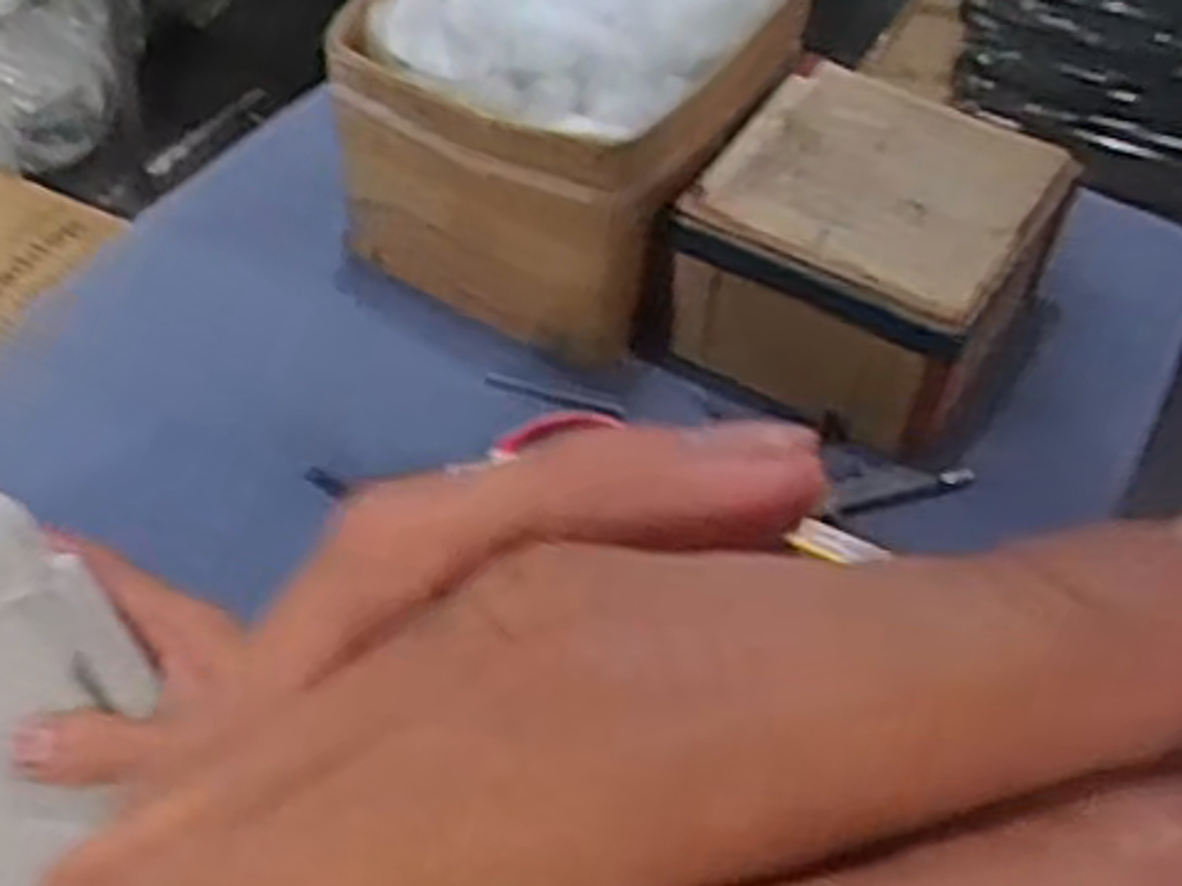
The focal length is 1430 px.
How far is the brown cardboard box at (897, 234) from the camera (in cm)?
100.6
